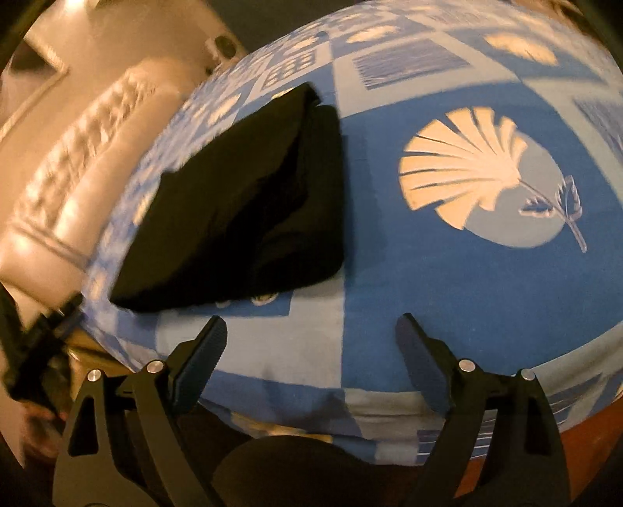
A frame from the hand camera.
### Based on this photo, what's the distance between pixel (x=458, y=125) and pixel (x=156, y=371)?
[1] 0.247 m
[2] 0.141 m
[1]

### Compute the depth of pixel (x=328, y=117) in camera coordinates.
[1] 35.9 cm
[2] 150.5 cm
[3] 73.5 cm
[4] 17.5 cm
[4]

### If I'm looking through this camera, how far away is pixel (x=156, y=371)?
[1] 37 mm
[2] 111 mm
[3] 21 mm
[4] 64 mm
[4]

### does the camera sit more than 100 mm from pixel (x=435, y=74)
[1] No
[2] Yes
[2]

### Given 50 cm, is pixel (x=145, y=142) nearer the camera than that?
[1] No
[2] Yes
[1]

